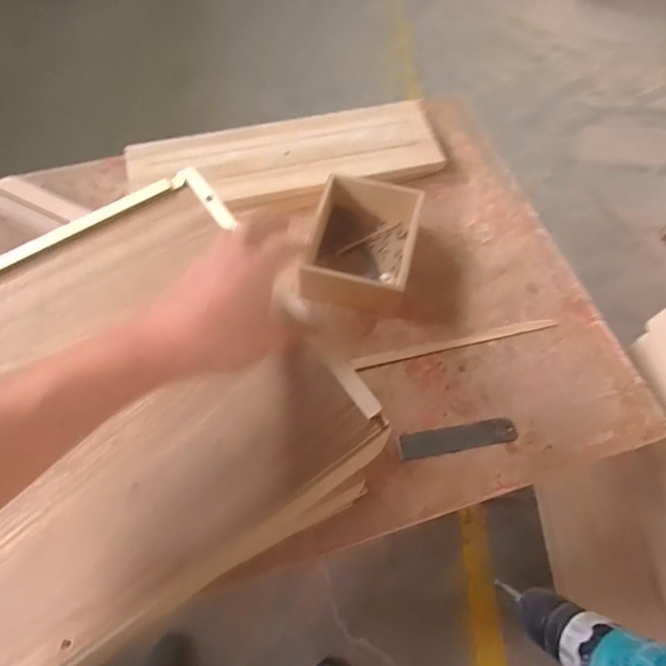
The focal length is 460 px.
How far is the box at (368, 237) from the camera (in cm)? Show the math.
Endpoints: (374, 180), (346, 307)
Real size ≈ 22.2 cm
Size in the image = √((374 - 346)² + (307 - 180)²) = 130 px
Distance = focal length × real size / size in the image = 460 × 22.2 / 130 = 78.6 cm
